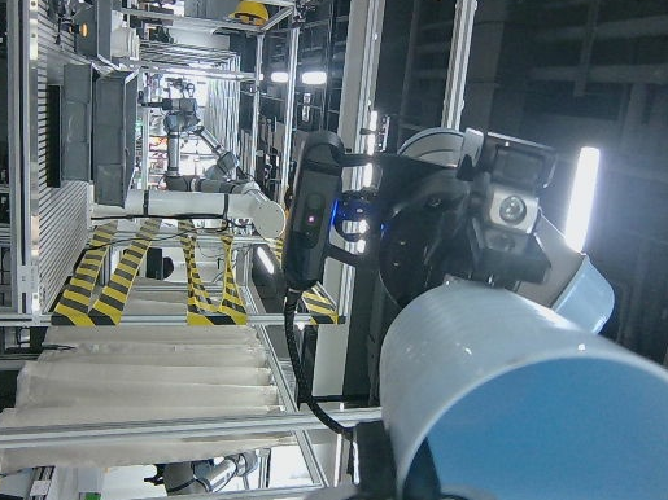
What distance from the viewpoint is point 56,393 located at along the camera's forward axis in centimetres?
248.3

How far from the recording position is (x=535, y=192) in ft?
0.677

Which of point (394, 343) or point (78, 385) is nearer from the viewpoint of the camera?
point (394, 343)

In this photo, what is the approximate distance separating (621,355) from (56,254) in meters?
2.066

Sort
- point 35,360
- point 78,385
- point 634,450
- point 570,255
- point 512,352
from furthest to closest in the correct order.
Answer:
point 35,360
point 78,385
point 570,255
point 634,450
point 512,352

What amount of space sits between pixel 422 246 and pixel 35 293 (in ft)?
5.590

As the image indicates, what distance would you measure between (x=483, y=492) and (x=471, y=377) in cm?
2.3

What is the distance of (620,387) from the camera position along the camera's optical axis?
16.7 cm

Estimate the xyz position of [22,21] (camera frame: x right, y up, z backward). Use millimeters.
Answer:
(-806, 593, -1576)

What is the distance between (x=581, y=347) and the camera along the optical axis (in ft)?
0.448

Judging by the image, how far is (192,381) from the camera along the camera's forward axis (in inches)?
106.81

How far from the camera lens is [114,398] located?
99.30 inches

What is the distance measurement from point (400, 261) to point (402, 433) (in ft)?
0.507

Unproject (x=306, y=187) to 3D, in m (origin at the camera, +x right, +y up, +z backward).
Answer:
(-0.014, 0.033, -0.320)

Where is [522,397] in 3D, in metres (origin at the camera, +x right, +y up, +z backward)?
(0.060, -0.047, -0.192)

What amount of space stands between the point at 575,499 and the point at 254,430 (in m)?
1.277

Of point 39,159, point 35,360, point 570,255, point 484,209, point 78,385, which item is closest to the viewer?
point 484,209

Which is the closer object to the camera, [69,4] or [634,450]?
[634,450]

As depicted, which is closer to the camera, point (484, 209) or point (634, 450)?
point (634, 450)

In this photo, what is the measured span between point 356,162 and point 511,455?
0.566ft

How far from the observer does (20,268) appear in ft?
5.588

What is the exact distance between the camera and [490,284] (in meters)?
0.193

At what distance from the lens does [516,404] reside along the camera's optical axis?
194 mm
